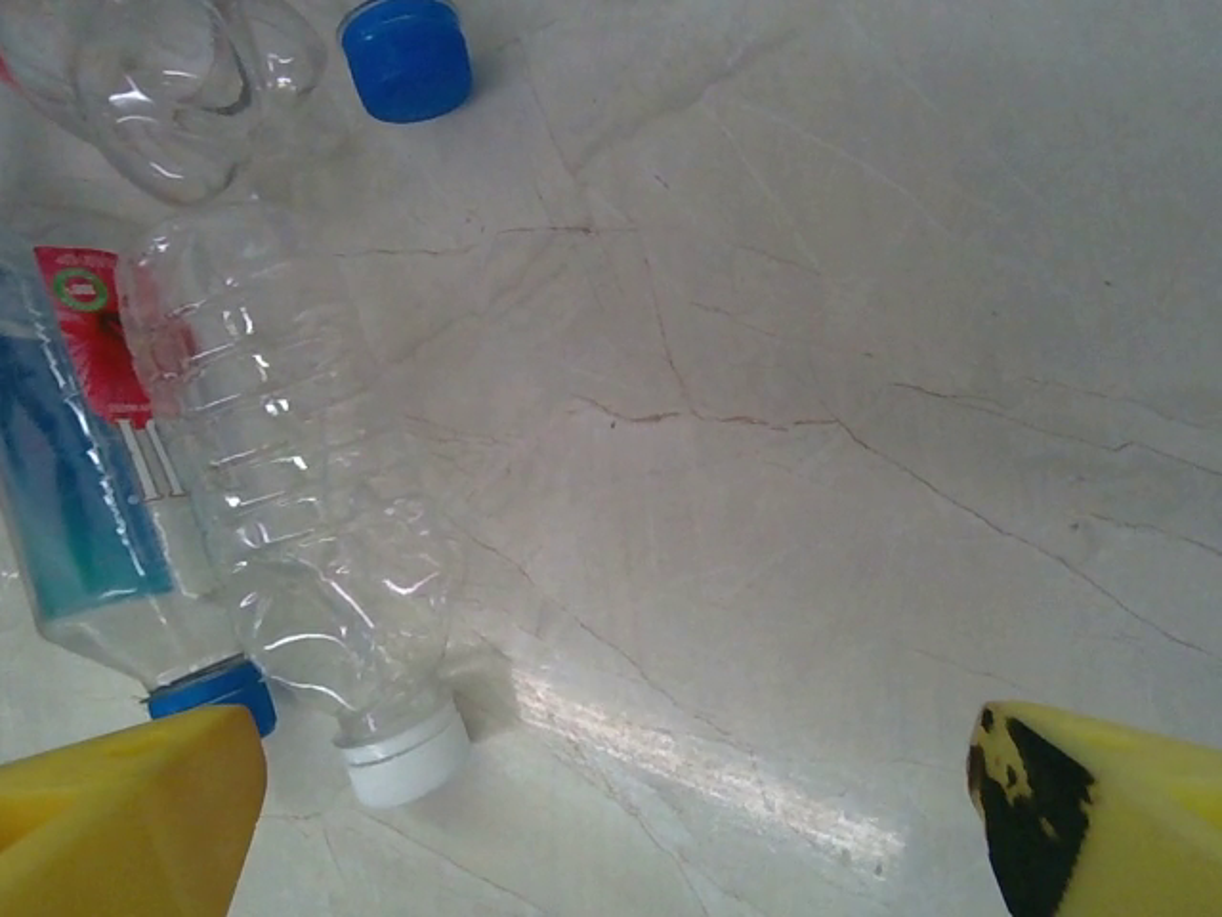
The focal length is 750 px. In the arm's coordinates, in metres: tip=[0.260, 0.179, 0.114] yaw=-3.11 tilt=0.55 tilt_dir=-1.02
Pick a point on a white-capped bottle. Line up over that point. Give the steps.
White-capped bottle: at (306, 516)
Spot straight below the gripper: (732, 603)
Offset right in the picture ~ -0.098 m
Offset up in the picture ~ 0.024 m
Picture right, in the arm's axes = (cos(yaw), sin(yaw)) = (cos(-3.11), sin(-3.11)) = (-1.000, -0.032)
Picture up, in the arm's axes = (-sin(yaw), cos(yaw)) = (0.032, -1.000)
Move = offset right * picture right + offset up * picture up = -0.098 * (-1.000, -0.032) + 0.024 * (0.032, -1.000) = (0.099, -0.021) m
Goal = tip + move = (0.260, 0.179) + (0.099, -0.021) = (0.359, 0.158) m
Distance to move = sqrt(0.099**2 + (-0.021)**2) = 0.101 m
Lined up before moving (within 0.02 m)? 0.101 >= 0.02, so no
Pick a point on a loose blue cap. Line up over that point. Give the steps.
Loose blue cap: at (405, 54)
Spot straight below the gripper: (732, 603)
Offset right in the picture ~ -0.072 m
Offset up in the picture ~ 0.137 m
Picture right, in the arm's axes = (cos(yaw), sin(yaw)) = (cos(-3.11), sin(-3.11)) = (-1.000, -0.032)
Picture up, in the arm's axes = (-sin(yaw), cos(yaw)) = (0.032, -1.000)
Move = offset right * picture right + offset up * picture up = -0.072 * (-1.000, -0.032) + 0.137 * (0.032, -1.000) = (0.076, -0.135) m
Goal = tip + move = (0.260, 0.179) + (0.076, -0.135) = (0.336, 0.044) m
Distance to move = sqrt(0.076**2 + (-0.135)**2) = 0.155 m
Lined up before moving (within 0.02 m)? 0.155 >= 0.02, so no
